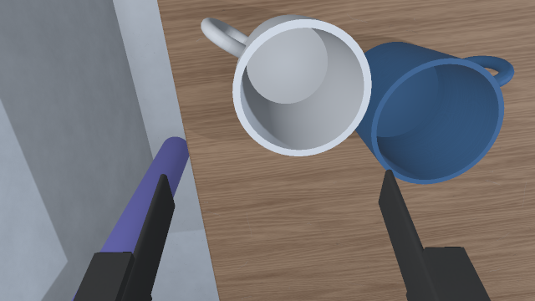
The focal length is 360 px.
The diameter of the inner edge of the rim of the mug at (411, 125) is 91 millimeters.
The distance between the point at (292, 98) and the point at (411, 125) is 126 millimeters.
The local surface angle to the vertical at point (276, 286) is 90 degrees.
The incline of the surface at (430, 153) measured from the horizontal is 90 degrees.
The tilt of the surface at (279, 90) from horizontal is 0 degrees.
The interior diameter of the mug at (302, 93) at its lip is 83 millimeters.
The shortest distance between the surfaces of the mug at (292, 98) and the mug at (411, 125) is 12 millimeters.
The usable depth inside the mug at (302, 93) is 107 millimeters.
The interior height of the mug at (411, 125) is 91 millimeters.
